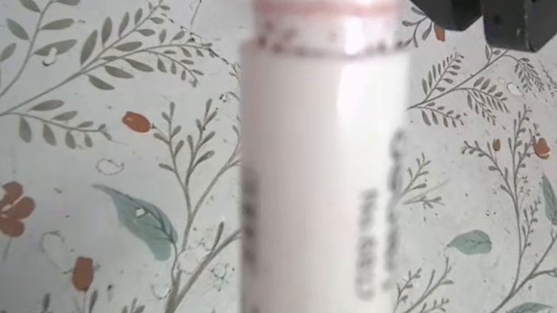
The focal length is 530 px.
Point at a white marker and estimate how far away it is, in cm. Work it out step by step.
Location: (326, 68)
Edges: (244, 152), (395, 154)
Size in pixels = √((395 - 244)² + (154 - 152)²) = 151 px
Real size ≈ 1.3 cm
Distance = focal length · real size / size in pixels = 530 · 1.3 / 151 = 4.6 cm
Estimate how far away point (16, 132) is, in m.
0.17
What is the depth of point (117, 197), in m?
0.18
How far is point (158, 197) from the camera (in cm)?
18.2
